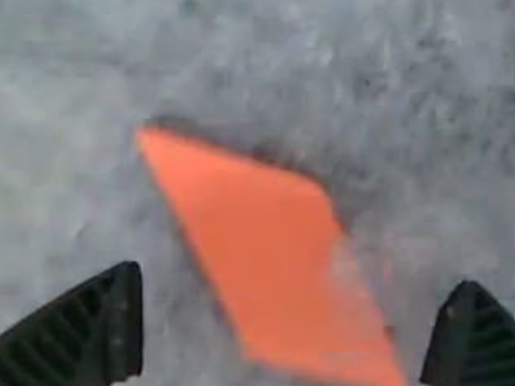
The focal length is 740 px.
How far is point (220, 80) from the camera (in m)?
0.137
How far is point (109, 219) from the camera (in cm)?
14.2
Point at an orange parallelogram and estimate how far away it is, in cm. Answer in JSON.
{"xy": [273, 260], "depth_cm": 13.8}
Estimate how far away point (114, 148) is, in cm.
13.8
